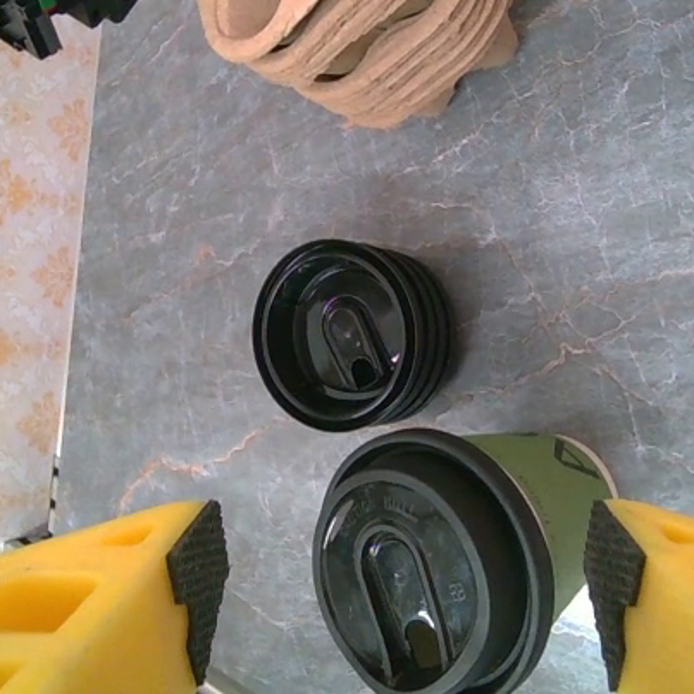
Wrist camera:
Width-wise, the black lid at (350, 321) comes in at 0.096 meters.
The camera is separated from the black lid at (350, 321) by 0.327 meters.
